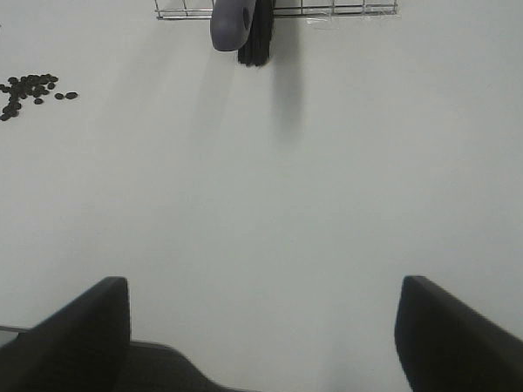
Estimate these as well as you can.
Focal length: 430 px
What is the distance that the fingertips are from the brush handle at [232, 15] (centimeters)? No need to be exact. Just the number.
27
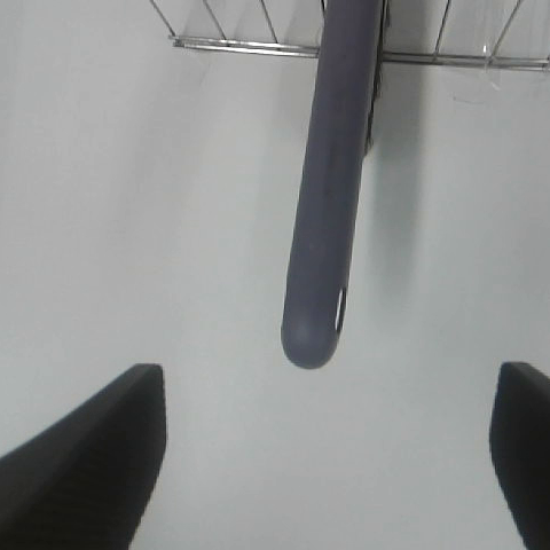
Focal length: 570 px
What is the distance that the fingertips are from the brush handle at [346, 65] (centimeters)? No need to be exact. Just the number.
20
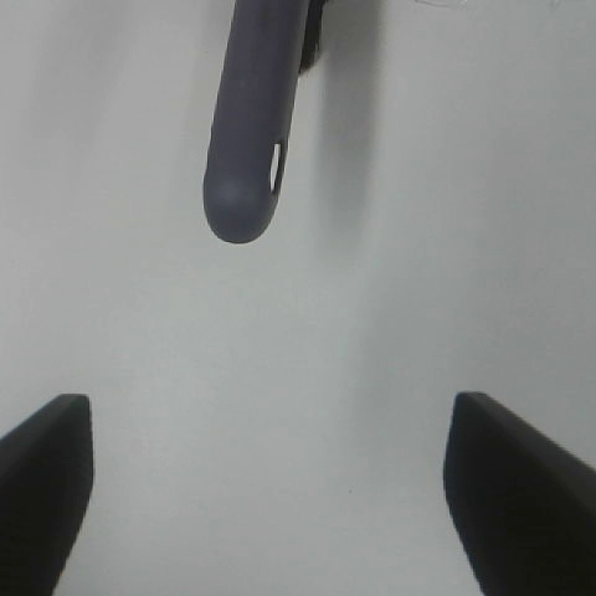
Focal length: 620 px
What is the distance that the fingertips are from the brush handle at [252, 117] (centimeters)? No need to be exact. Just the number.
14
